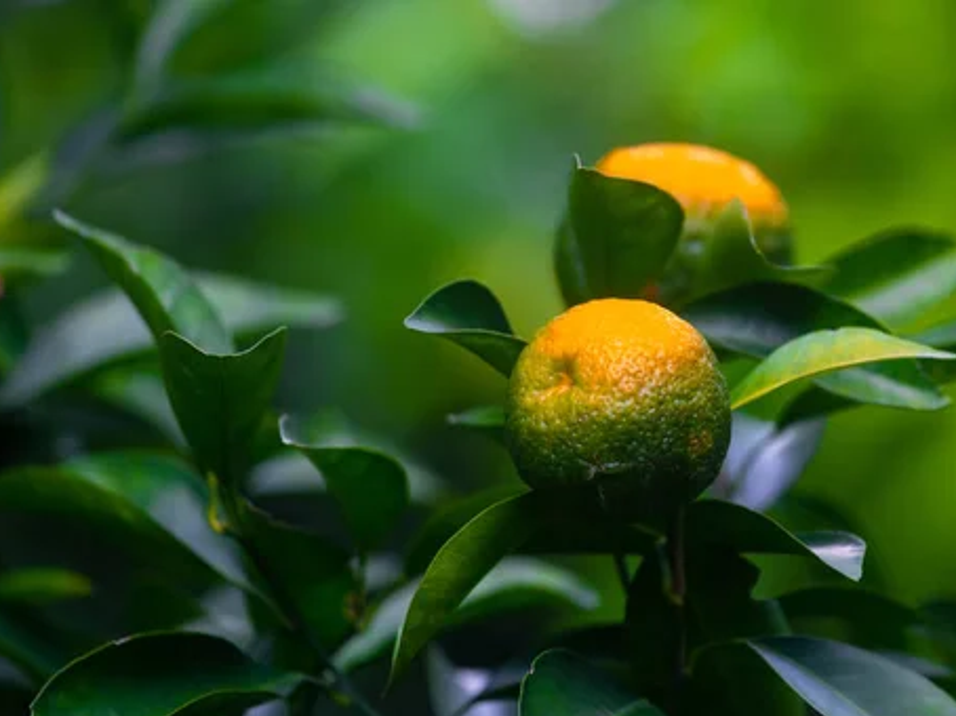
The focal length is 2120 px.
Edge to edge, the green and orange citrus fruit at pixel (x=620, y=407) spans 4 cm.
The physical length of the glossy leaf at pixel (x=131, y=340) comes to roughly 9 cm.
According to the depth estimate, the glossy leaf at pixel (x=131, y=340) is 59 cm from the camera.
